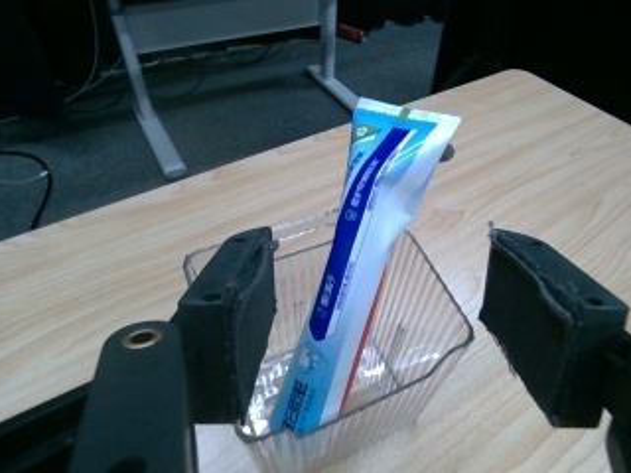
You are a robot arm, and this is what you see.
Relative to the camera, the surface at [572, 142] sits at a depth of 47.1 centimetres.
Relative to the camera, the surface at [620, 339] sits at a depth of 6.6 centimetres.
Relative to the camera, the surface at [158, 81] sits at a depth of 180.2 centimetres.
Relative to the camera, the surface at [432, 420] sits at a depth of 26.5 centimetres.
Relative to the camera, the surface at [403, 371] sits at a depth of 26.8 centimetres.
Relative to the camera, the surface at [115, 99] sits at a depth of 169.9 centimetres.
